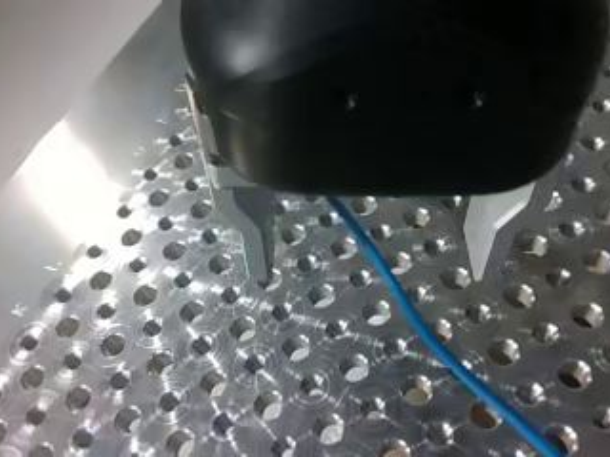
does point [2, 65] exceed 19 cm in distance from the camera Yes.
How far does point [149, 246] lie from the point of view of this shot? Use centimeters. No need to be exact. Close to 22 cm.
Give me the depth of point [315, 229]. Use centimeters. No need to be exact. Maybe 21 cm.
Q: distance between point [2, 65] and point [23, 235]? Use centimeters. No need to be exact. That's roughly 13 cm.
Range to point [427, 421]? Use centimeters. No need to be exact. Depth: 16 cm.
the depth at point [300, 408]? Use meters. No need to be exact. The depth is 0.17 m.
